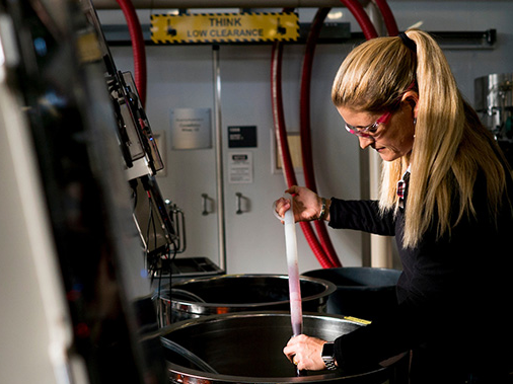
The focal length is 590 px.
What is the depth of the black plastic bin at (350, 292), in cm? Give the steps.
Opposite edges: (304, 273), (397, 281)
True size: about 30.9 cm
Size in pixels = sqrt((397 - 304)^2 + (281 - 273)^2) = 93 px
Distance = focal length * true size / size in pixels = 590 * 30.9 / 93 = 196.0 cm
